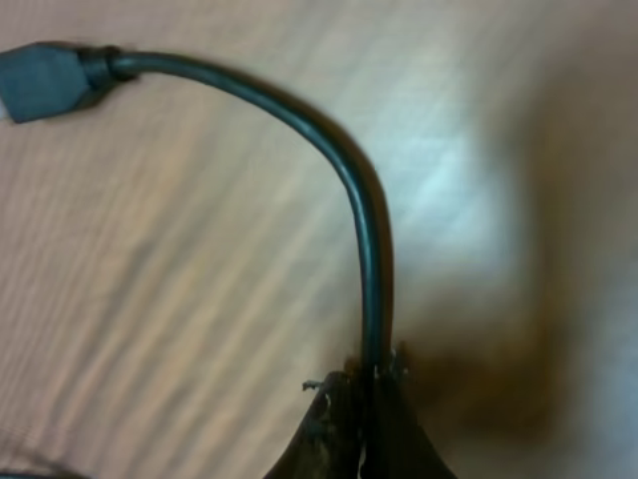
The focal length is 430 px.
end effector tip to the plug at (43, 80) distance (meters) ... 0.108
